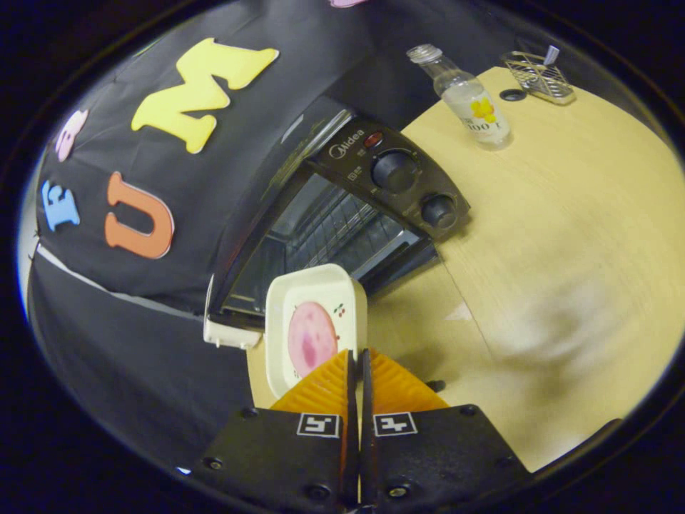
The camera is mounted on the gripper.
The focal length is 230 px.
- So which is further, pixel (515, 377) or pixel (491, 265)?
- Farther: pixel (491, 265)
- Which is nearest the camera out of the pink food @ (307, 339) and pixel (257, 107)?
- The pink food @ (307, 339) is closer to the camera.
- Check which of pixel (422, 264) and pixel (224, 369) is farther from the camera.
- Pixel (224, 369) sits farther back.
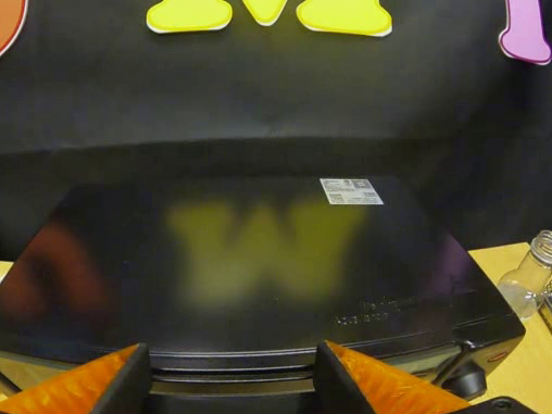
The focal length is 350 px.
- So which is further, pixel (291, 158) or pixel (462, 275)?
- Farther: pixel (291, 158)
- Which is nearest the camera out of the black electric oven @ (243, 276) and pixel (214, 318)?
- Pixel (214, 318) is closer to the camera.
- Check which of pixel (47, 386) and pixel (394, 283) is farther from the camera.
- Pixel (394, 283) sits farther back.
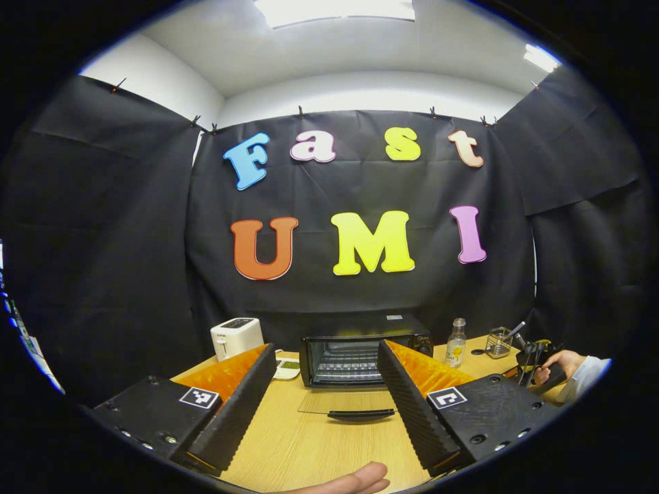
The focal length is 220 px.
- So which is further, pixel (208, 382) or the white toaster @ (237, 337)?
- Farther: the white toaster @ (237, 337)
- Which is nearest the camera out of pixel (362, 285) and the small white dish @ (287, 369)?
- The small white dish @ (287, 369) is closer to the camera.
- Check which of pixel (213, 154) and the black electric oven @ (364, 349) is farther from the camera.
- Pixel (213, 154) sits farther back.
